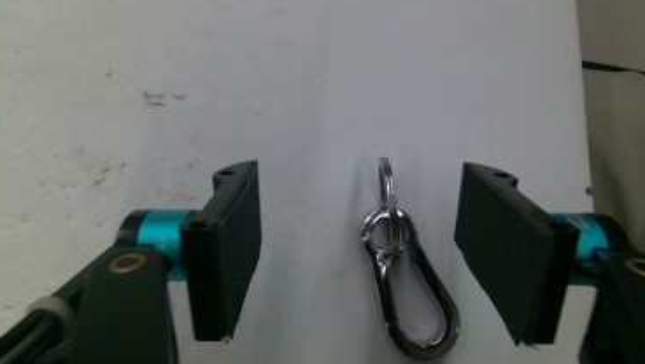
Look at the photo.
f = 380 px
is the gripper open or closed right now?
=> the gripper is open.
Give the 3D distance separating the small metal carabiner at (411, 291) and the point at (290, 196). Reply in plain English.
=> Roughly 5.1 centimetres in a straight line.
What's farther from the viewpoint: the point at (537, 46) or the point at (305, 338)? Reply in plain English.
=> I think the point at (537, 46).
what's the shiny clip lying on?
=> it's lying on a white surface.
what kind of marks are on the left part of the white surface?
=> small dark smudges and scuffs
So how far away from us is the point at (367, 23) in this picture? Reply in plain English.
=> About 15.1 centimetres from the camera.
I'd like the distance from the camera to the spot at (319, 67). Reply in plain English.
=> Roughly 14.6 centimetres from the viewpoint.
